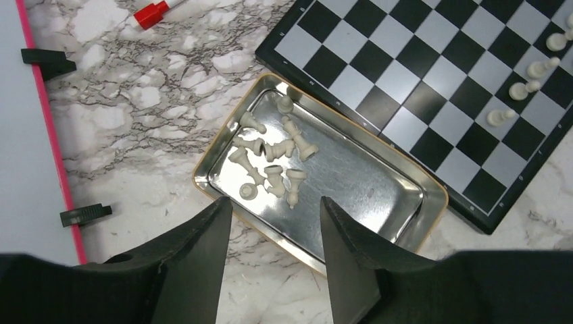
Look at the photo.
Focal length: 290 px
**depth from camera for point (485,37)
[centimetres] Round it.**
28cm

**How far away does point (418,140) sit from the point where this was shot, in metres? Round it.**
0.28m

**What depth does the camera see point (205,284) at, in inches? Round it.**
4in

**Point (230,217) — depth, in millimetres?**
139mm

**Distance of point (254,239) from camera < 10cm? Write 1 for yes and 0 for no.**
0

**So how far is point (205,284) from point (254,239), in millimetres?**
192mm

